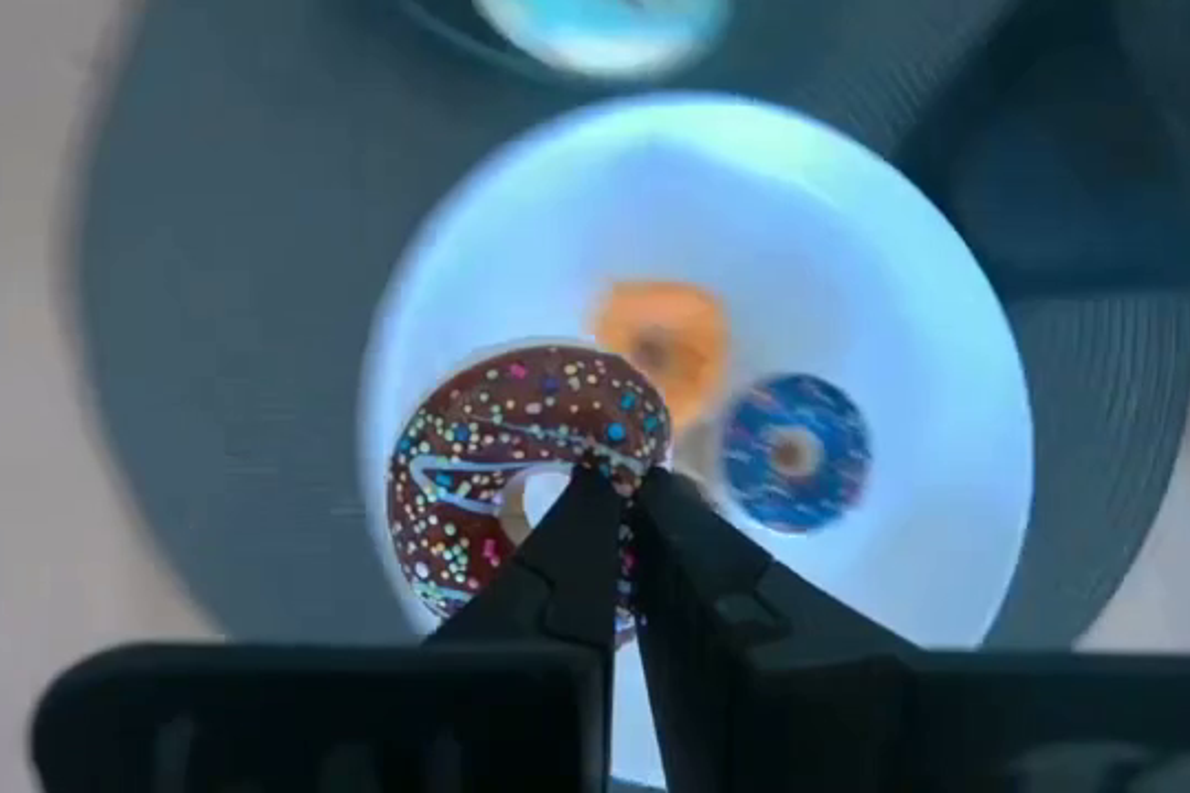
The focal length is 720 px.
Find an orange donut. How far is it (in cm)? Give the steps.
Location: (662, 320)
Edges: (625, 282), (717, 389)
Size in pixels = √((717 − 625)² + (389 − 282)²) = 141 px
True size ≈ 4.0 cm
Distance from the camera = focal length × true size ÷ size in pixels = 720 × 4.0 ÷ 141 = 20.4 cm
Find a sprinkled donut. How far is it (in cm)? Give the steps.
Location: (549, 406)
Edges: (393, 535), (636, 371)
Size in pixels = √((636 − 393)² + (535 − 371)²) = 293 px
True size ≈ 4.4 cm
Distance from the camera = focal length × true size ÷ size in pixels = 720 × 4.4 ÷ 293 = 10.8 cm
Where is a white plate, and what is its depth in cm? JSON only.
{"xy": [701, 188], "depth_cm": 23.0}
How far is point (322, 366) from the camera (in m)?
0.210
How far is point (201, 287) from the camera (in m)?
0.207
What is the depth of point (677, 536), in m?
0.081
